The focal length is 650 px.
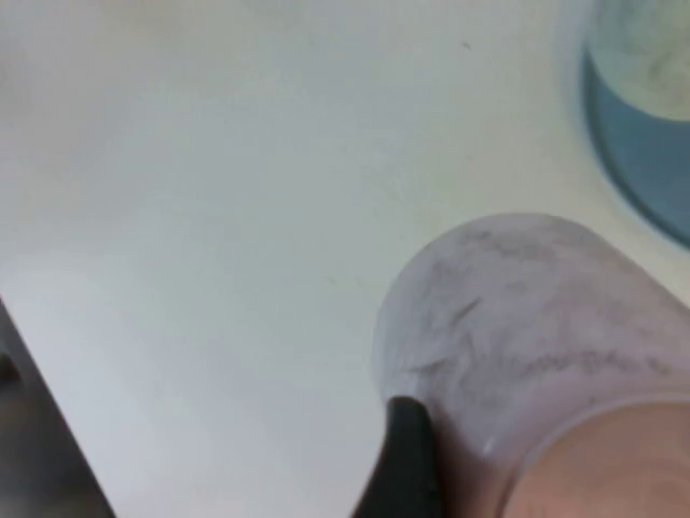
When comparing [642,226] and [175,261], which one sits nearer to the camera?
[642,226]

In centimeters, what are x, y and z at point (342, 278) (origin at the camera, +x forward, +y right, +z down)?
(36.7, 0.2, 0.1)

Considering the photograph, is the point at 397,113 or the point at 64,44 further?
the point at 64,44

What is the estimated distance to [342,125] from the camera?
1.247 feet

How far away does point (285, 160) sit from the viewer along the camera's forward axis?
15.15 inches

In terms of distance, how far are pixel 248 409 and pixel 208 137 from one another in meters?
0.166

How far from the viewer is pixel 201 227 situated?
1.283 ft

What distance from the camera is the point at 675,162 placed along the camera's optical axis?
0.336 meters

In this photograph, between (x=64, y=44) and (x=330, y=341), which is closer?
(x=330, y=341)

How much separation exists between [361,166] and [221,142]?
0.089 metres

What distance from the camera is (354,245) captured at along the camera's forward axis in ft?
1.208

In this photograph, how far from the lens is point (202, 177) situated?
0.395 metres

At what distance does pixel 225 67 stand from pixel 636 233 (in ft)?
0.837

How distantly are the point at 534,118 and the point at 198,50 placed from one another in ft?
0.680

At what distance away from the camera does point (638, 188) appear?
1.109 feet

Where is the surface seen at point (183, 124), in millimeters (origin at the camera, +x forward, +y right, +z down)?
(402, -96, -94)

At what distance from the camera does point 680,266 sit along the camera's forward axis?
32.9cm

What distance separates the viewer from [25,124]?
42.9 centimetres

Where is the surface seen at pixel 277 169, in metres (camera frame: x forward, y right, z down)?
(0.385, -0.037, -0.063)

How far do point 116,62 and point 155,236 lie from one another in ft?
0.389

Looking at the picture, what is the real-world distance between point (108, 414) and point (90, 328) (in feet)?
0.177
